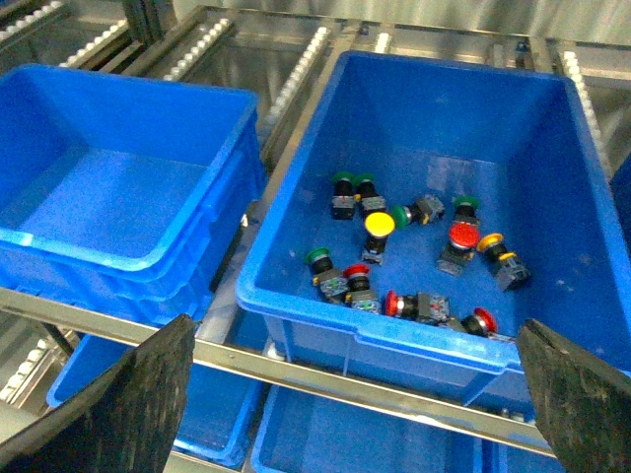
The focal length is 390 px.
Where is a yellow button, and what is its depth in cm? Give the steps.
Location: (380, 224)
Opposite edges: (365, 224), (394, 224)
Size in pixels = 394 - 365 = 29 px
Real size ≈ 3.9 cm
Depth = focal length * real size / size in pixels = 390 * 3.9 / 29 = 52.4 cm
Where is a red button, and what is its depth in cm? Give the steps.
Location: (463, 234)
Opposite edges: (449, 236), (479, 236)
Size in pixels = 479 - 449 = 30 px
Real size ≈ 4.0 cm
Depth = focal length * real size / size in pixels = 390 * 4.0 / 30 = 52.0 cm
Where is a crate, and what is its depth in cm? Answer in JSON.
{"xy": [514, 162], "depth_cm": 69.8}
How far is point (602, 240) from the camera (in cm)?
39.4
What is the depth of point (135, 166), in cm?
70.0
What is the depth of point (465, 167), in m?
0.714
